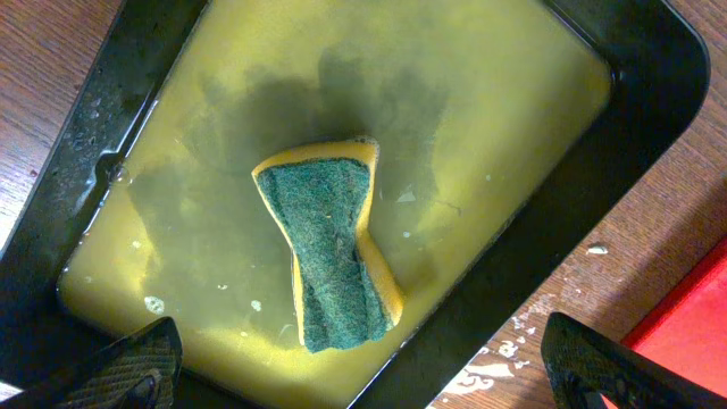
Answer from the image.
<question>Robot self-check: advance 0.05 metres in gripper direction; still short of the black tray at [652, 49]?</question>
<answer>yes</answer>
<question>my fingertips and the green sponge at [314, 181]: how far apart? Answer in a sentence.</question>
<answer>The gap from the gripper tips to the green sponge at [314, 181] is around 7.0 centimetres.</answer>
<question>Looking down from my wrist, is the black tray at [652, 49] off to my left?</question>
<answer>no</answer>
